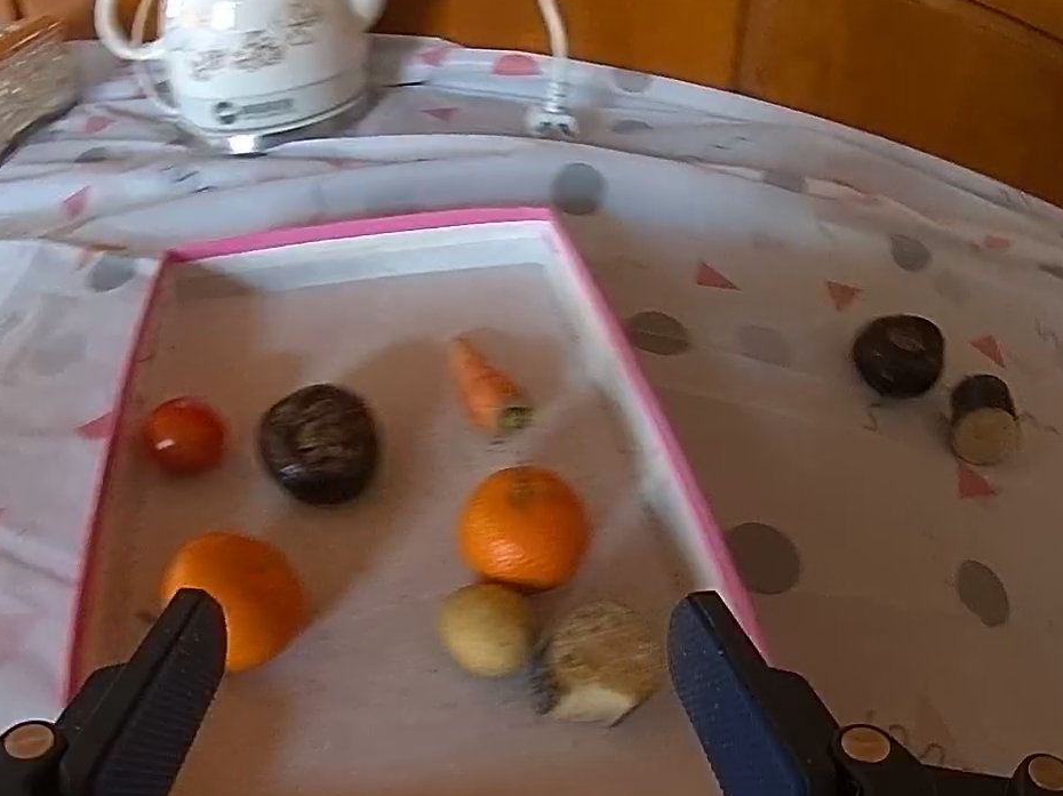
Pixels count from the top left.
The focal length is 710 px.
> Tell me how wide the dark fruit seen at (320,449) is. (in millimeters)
Roughly 41 millimeters
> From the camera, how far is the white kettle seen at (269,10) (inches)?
Roughly 15.5 inches
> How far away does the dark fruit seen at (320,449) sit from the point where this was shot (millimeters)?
Roughly 231 millimeters
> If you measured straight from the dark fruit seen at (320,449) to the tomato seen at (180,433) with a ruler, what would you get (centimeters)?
Roughly 5.4 centimeters
